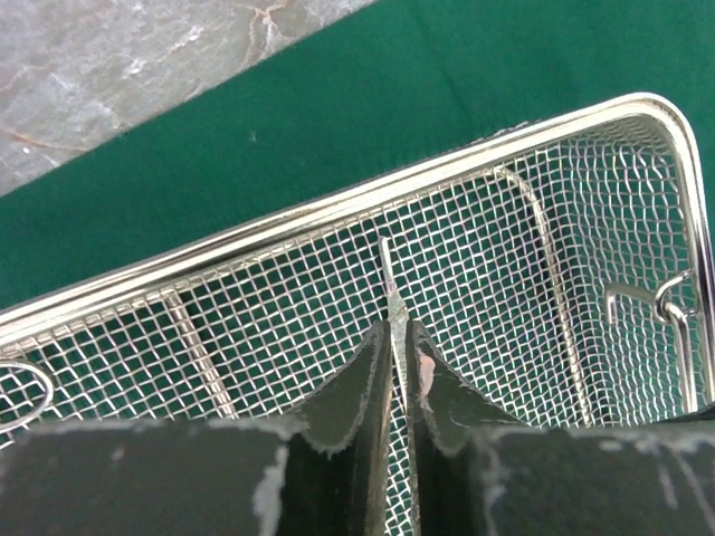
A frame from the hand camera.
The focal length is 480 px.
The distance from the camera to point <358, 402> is 8.7 centimeters.
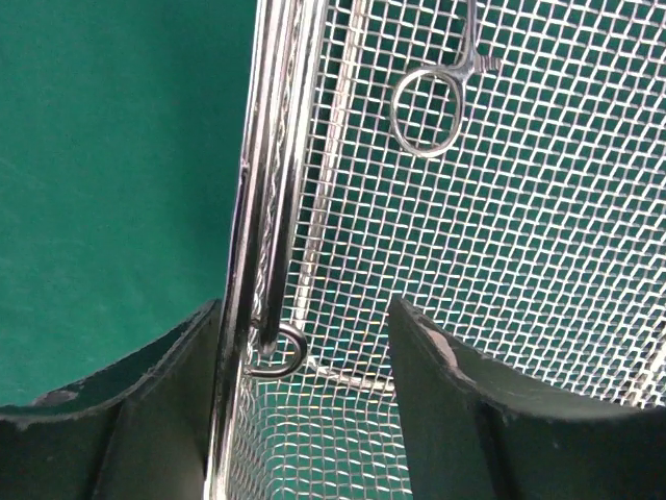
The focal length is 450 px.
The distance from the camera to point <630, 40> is 14.6 centimeters.
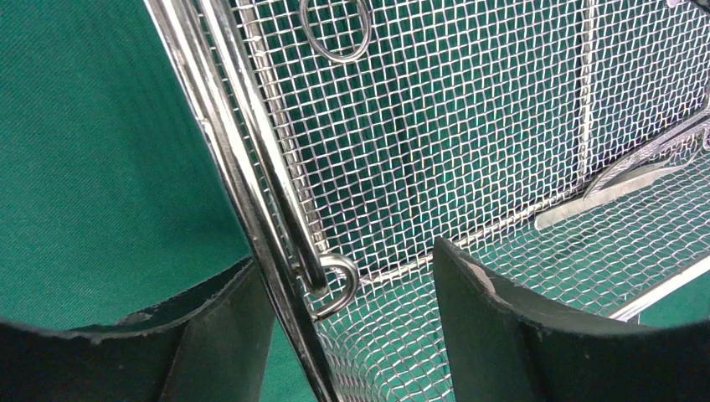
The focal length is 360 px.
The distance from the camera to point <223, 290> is 9.2 centimeters.
